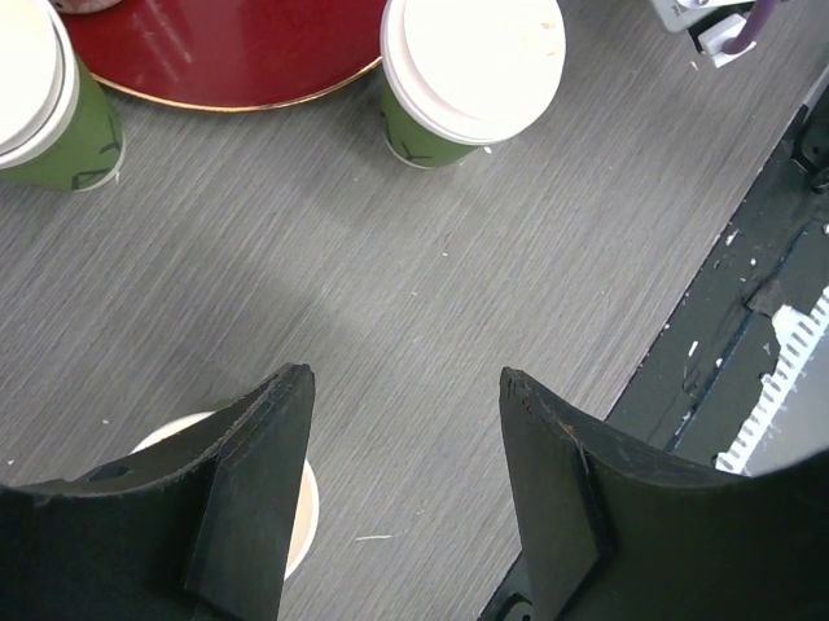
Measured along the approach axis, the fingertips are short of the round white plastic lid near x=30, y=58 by 114 mm.
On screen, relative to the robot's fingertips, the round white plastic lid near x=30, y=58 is higher.
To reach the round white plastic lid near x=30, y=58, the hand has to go left.
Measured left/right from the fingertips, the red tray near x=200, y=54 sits 128 mm left.
